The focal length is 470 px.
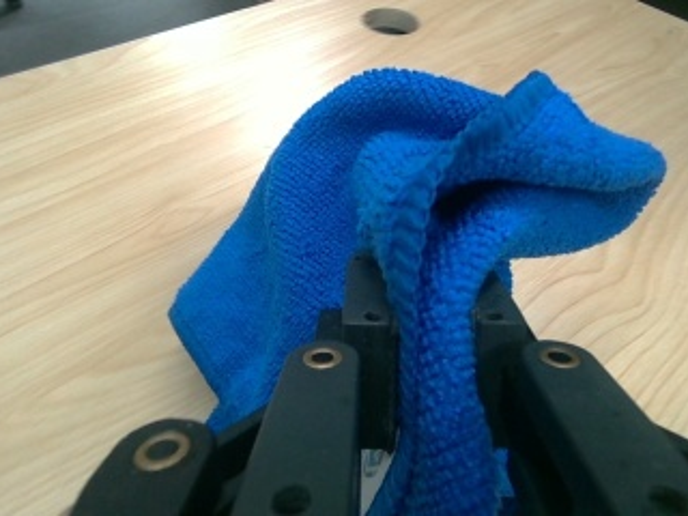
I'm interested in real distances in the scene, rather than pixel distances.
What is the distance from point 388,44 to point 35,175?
26.5 centimetres

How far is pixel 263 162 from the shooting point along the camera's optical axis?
278 mm

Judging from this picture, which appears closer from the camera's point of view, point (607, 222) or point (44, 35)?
point (607, 222)

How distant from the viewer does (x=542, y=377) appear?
6.5 cm

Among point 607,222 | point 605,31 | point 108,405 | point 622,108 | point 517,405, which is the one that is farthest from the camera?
point 605,31

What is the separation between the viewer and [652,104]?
0.339 m

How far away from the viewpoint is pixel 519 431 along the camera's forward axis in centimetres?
7.2

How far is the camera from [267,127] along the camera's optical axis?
299mm

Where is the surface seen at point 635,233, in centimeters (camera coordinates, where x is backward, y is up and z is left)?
(-25.7, 1.4, -16.6)

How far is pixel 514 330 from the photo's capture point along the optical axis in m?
0.076

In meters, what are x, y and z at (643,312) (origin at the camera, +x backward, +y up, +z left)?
(-0.224, -0.027, -0.149)

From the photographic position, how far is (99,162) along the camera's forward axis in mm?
272

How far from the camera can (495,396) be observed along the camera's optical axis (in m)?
0.079

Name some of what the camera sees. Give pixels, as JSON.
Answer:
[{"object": "blue cloth", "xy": [448, 216]}]

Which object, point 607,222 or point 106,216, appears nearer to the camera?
point 607,222

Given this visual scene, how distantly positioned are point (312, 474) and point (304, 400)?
1.2cm

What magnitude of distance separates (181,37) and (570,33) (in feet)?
1.083

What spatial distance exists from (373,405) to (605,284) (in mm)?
201
